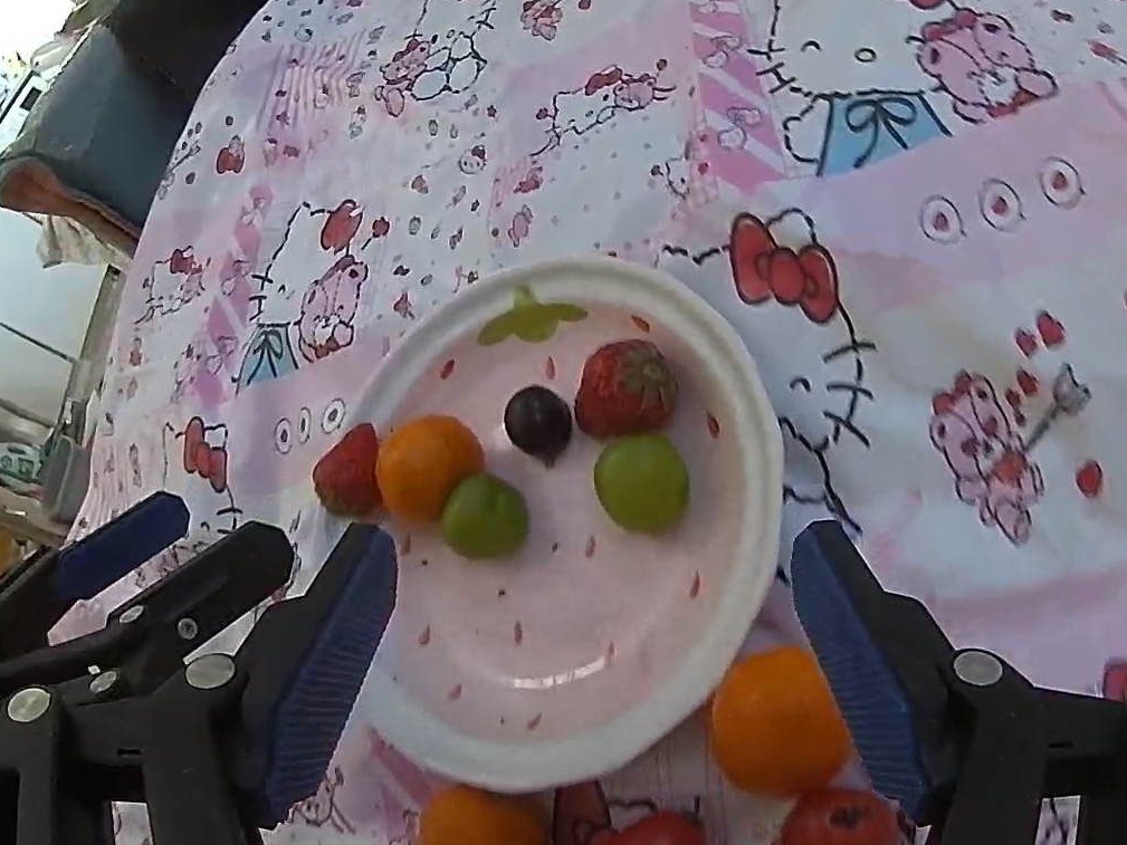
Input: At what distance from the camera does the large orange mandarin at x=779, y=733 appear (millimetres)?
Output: approx. 151 millimetres
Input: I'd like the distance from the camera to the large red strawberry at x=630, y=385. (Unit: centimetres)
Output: approx. 22.5 centimetres
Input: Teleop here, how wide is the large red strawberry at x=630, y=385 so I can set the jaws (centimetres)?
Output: approx. 3.4 centimetres
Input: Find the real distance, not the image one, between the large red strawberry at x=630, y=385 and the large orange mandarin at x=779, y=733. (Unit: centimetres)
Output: approx. 11.9 centimetres
